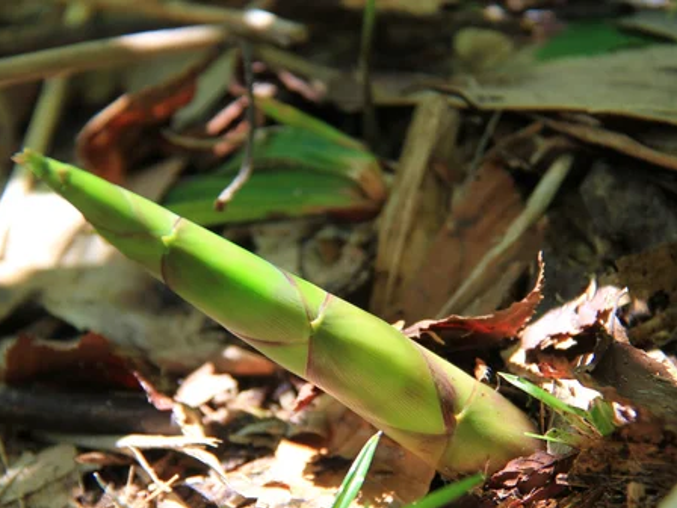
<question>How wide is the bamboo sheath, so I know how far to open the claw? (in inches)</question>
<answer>It measures about 1.1 inches.</answer>
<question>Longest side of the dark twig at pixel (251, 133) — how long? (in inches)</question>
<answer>I'd put the dark twig at pixel (251, 133) at 2.9 inches.</answer>
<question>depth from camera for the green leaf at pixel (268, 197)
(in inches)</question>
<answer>19.0 inches, roughly.</answer>
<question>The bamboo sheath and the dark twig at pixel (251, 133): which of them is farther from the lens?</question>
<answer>Looks like the dark twig.</answer>
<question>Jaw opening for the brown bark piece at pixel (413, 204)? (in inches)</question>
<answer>I'd estimate 1.1 inches.</answer>
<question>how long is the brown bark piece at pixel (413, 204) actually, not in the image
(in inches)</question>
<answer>It's about 3.9 inches long.</answer>
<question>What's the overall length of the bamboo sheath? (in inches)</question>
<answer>Around 7.5 inches long.</answer>
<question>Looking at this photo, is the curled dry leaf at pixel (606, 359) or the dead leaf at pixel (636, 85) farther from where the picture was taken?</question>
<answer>Farther: the dead leaf</answer>
